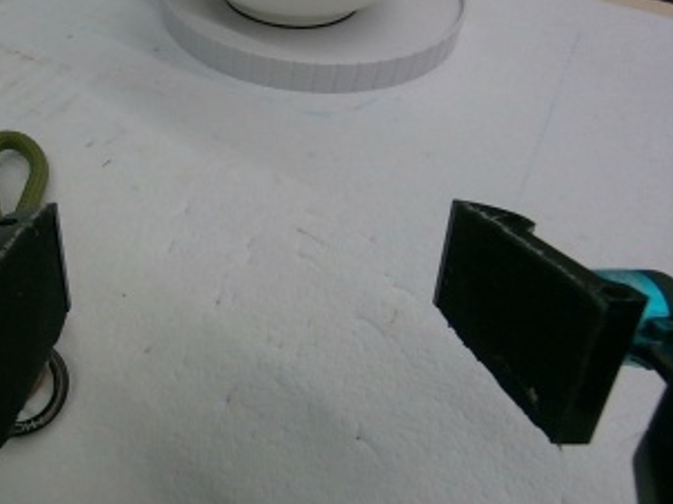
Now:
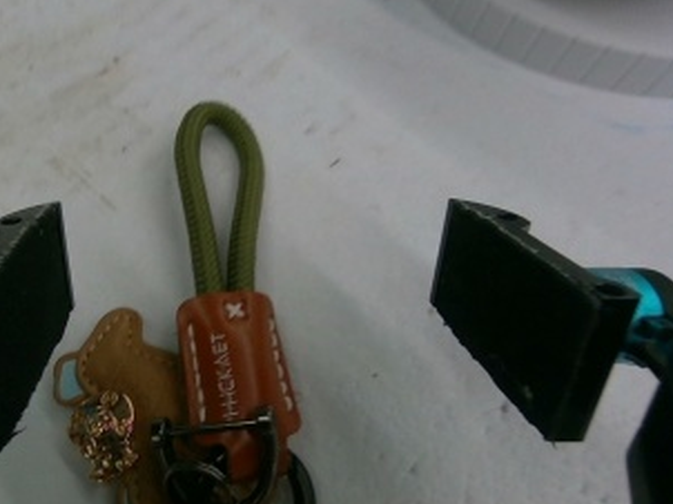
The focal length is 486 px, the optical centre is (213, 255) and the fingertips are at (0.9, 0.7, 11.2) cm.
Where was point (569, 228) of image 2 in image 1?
[274, 182]
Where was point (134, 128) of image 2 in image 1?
out of view
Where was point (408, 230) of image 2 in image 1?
[158, 200]
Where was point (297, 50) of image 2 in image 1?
[85, 91]
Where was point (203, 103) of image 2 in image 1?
out of view
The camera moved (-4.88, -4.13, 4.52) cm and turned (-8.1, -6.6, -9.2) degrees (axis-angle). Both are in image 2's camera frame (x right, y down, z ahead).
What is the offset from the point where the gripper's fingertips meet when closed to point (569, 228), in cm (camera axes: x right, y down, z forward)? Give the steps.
Match in image 1: (274, 182)
Lens distortion: small
With the camera's turn undone = (274, 182) rotated by (8.1, 6.6, 9.2) degrees = (352, 123)
Shift in x = 352 − 569 = -217 px
Pixels from centre = 352 − 213 = 139 px
Depth = (focal length × move right − pixels from centre × move ahead) ÷ shift = (486 × (-4.88) − 139 × 4.52) ÷ (-217) = (-2371.68 − 628.28) ÷ (-217) = -2999.96 ÷ (-217) = 13.8 cm
Right of the camera = (x − centre x) × depth ÷ focal length = (569 − 213) × 13.8 ÷ 486 = 10.1 cm
Down from the camera = (y − centre y) × depth ÷ focal length = (228 − 255) × 13.8 ÷ 486 = -0.8 cm
Offset = (right, down, depth) − fingertips = (10.1, -0.8, 13.8) − (0.9, 0.7, 11.2) = (9.2, -1.5, 2.6) cm
Is that point where the fingertips would close? no
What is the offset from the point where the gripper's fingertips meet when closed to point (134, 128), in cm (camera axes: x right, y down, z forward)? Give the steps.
Match in image 1: out of view, so can't triangulate
Depth ≈ 15.4 cm
Right of the camera = (x − centre x) × depth ÷ focal length = (134 − 213) × 15.4 ÷ 486 = -2.5 cm
Down from the camera = (y − centre y) × depth ÷ focal length = (128 − 255) × 15.4 ÷ 486 = -4.0 cm
Offset = (right, down, depth) − fingertips = (-2.5, -4.0, 15.4) − (0.9, 0.7, 11.2) = (-3.4, -4.7, 4.2) cm
Is that point where the fingertips would close? no
